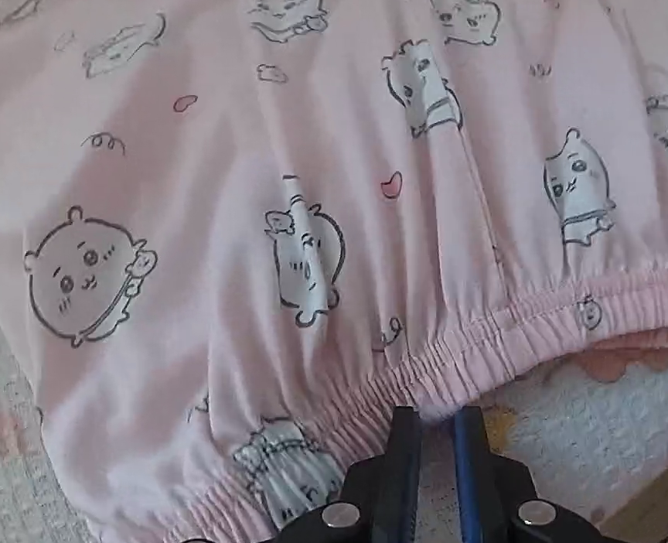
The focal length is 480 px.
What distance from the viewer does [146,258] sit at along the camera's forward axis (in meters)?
0.141

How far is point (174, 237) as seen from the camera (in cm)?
14.3

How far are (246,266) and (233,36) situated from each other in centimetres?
9.7

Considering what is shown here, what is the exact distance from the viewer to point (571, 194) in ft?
0.485

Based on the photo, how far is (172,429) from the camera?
0.416ft

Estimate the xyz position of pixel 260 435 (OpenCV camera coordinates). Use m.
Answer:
(-0.021, 0.043, 0.123)

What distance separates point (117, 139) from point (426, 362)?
0.128 metres

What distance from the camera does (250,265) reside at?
5.41 inches

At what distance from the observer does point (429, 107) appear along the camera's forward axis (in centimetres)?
15.7

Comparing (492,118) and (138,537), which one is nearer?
(138,537)

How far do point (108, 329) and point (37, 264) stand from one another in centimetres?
3.5

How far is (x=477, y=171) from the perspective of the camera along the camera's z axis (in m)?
0.149

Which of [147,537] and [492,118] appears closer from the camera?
[147,537]

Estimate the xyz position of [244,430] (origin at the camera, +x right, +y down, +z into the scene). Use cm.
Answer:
(-2.5, 4.2, 12.3)

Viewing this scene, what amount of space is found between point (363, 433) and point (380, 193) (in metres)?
0.072

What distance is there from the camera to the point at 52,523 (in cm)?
12.1
